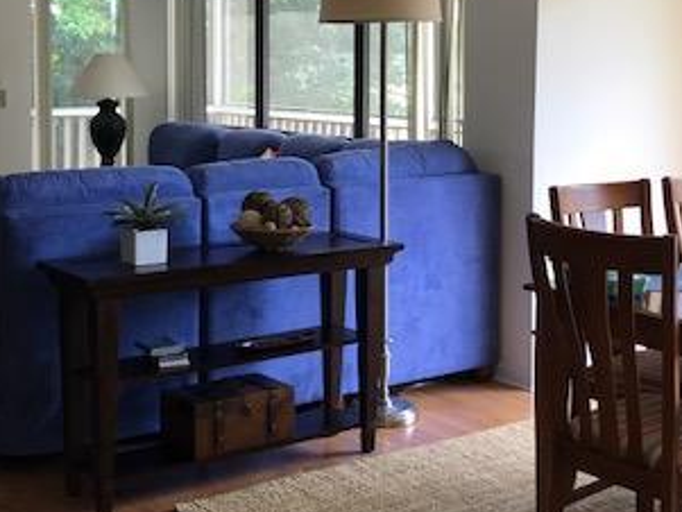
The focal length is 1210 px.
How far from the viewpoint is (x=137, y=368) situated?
12.6 feet

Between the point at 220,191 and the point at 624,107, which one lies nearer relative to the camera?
the point at 220,191

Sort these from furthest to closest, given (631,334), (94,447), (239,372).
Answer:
(239,372) → (94,447) → (631,334)

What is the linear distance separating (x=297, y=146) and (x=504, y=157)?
4.19 feet

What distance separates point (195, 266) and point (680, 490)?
1622mm

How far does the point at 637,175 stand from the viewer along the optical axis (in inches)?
210

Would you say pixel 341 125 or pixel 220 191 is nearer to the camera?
pixel 220 191

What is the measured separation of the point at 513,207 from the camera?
16.7 ft

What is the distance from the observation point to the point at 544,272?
9.97 ft

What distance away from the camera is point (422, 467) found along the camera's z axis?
13.5ft

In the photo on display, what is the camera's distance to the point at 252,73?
7369 mm

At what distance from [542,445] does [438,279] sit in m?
1.46

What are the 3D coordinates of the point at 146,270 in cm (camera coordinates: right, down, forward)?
(-59, 4, 370)

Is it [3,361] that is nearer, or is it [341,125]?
[3,361]

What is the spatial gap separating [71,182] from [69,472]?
0.93 metres

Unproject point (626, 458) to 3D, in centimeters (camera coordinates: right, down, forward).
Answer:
(69, 49, 296)

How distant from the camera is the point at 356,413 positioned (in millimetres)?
4396

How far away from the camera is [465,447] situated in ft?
14.2

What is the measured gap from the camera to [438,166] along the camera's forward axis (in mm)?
4998

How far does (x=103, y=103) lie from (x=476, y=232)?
2535mm

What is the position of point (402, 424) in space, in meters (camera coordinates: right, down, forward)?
(0.23, 0.63, 4.59)

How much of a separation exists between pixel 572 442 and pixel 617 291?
0.47m

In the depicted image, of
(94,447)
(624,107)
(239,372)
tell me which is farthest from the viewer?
(624,107)
